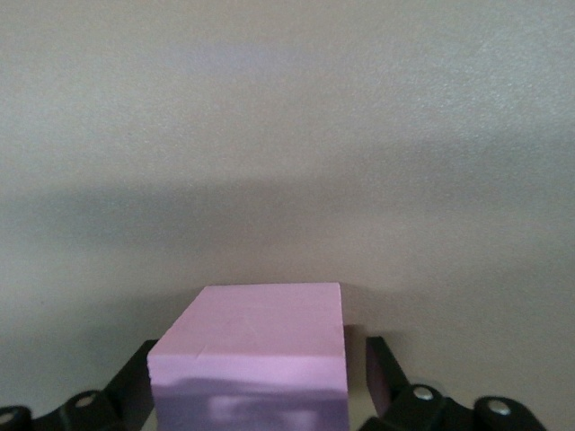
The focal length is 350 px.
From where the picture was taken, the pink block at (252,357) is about 0.104 m away.
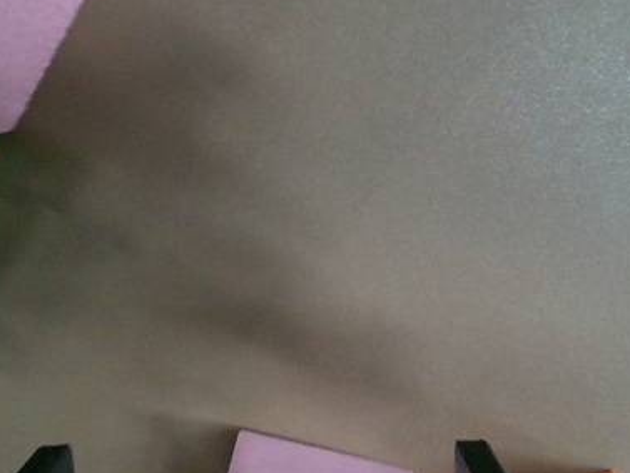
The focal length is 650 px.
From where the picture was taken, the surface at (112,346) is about 0.225 m away.
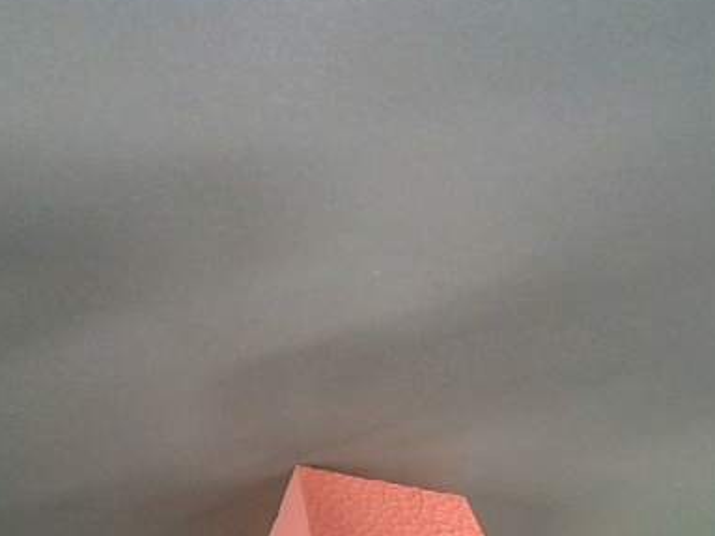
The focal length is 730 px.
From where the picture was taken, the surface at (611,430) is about 0.235 m away.
